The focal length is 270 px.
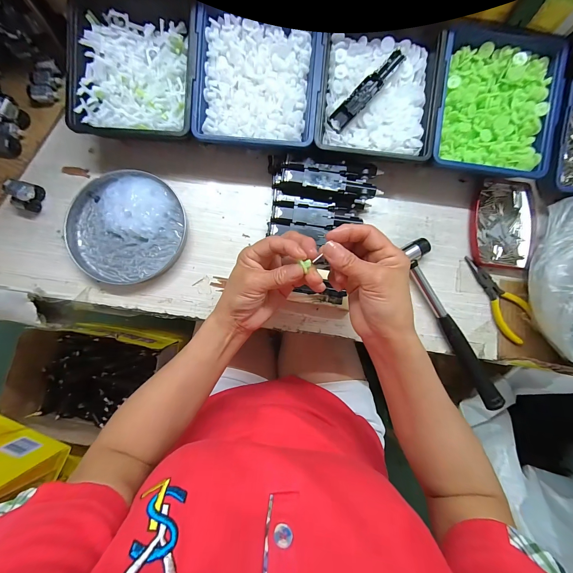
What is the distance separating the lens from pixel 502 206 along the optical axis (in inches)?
15.00

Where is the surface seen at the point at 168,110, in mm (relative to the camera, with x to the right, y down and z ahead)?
(-148, -220, 340)

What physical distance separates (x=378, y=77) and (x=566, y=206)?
285mm

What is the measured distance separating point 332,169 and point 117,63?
0.29 m

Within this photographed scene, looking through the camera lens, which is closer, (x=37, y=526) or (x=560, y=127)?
(x=37, y=526)

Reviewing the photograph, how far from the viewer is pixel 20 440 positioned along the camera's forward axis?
0.53 m

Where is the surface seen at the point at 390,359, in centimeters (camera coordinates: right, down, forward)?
(9.4, 6.6, 24.4)

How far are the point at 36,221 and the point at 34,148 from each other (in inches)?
4.05

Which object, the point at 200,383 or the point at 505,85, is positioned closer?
the point at 200,383

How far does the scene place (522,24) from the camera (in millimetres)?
313

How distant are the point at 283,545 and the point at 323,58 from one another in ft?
1.52

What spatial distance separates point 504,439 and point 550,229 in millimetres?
339

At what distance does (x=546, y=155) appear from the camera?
1.099ft

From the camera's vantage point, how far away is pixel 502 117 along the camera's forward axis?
0.34 metres

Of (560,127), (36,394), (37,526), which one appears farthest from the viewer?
(36,394)

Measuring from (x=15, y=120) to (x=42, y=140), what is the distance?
0.03 m

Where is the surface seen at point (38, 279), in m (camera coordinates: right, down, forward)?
(-0.317, -0.009, 0.346)

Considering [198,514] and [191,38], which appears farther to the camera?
[191,38]

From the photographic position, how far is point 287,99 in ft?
1.10

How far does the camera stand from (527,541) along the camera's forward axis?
21.0 cm

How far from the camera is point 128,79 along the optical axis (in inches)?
13.07

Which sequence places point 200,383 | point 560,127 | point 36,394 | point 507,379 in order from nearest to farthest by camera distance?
point 200,383
point 560,127
point 507,379
point 36,394

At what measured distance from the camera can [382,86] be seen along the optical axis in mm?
337
